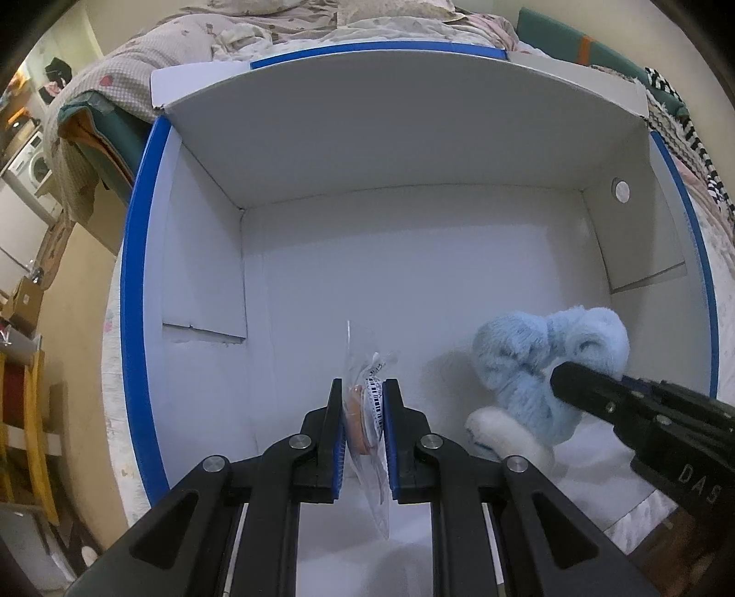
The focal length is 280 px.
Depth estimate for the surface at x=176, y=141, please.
I'd say 10.7 centimeters.

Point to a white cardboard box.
x=368, y=147

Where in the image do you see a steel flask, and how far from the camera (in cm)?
No steel flask in view, so I can't say.

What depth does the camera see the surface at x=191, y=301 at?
Approximately 12.8 centimeters.

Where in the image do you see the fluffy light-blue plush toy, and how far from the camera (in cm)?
x=528, y=363, 14.9 centimeters

